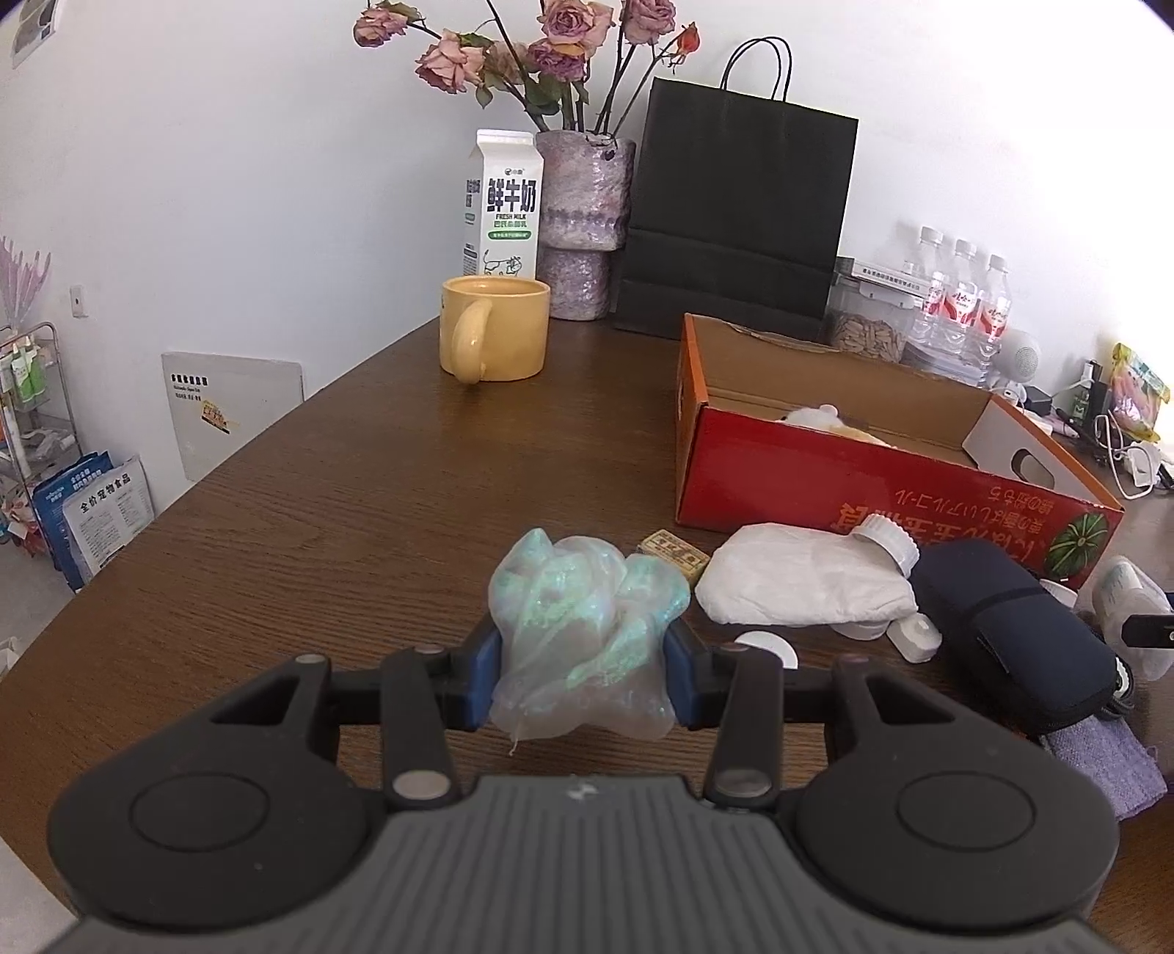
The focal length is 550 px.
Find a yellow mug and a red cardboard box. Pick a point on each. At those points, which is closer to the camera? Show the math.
Yellow mug: at (495, 319), depth ≈ 42.8 cm
Red cardboard box: at (735, 448), depth ≈ 26.8 cm
Comparison: 26.8 < 42.8
Closer: red cardboard box
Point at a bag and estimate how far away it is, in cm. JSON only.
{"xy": [739, 190], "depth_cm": 56.2}
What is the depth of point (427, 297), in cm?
79.8
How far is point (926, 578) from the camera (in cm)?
24.1
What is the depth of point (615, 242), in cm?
62.6
